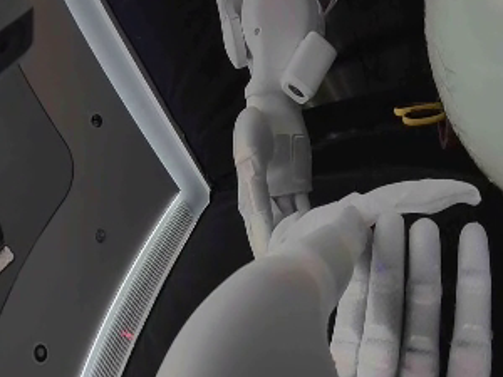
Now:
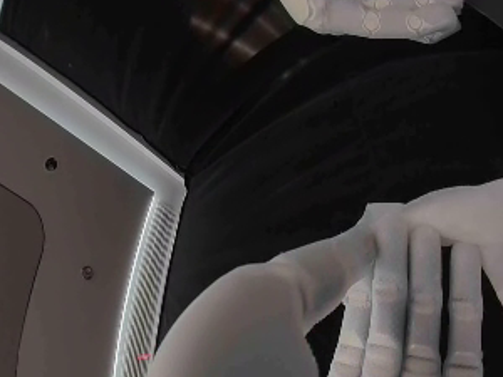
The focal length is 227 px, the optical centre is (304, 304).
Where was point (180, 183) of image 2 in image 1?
[205, 192]
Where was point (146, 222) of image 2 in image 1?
[166, 213]
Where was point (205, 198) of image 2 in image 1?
[224, 217]
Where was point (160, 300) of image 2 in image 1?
[157, 290]
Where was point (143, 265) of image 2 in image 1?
[151, 251]
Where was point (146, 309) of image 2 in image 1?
[143, 292]
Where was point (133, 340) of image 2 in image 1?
[123, 315]
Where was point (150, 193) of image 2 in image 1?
[176, 189]
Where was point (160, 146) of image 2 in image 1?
[197, 150]
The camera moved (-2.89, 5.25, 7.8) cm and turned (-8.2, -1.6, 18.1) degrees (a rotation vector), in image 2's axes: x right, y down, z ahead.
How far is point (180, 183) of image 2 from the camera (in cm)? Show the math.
Match in image 1: (205, 192)
Lens distortion: too large to triangulate
Depth ≈ 136.1 cm
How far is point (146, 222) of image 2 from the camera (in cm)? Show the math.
Match in image 1: (166, 213)
Lens distortion: too large to triangulate
Depth ≈ 114.2 cm
